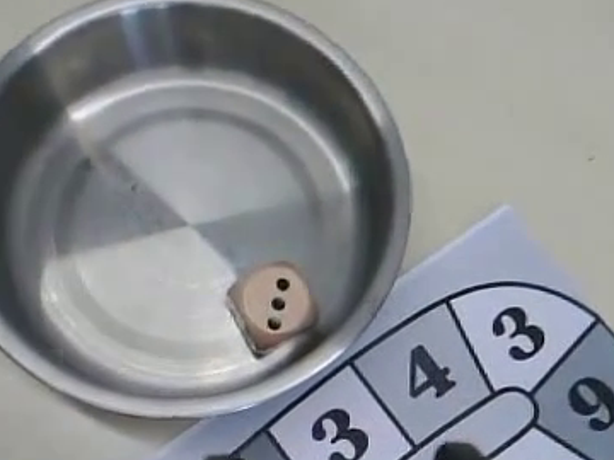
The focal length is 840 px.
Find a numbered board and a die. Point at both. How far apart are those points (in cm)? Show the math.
Numbered board: at (481, 353), depth ≈ 35.8 cm
Die: at (272, 305), depth ≈ 32.8 cm
Gap in the image plane ≈ 9.0 cm
Depth gap = 35.8 - 32.8 = 3.0 cm
Total distance = √(gap in the image plane² + depth gap²) = √(9.0² + 3.0²) = 9.5 cm
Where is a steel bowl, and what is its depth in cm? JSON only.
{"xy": [174, 140], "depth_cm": 37.2}
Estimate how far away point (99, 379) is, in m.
0.34
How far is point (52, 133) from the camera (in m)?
0.36
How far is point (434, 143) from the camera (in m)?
0.38
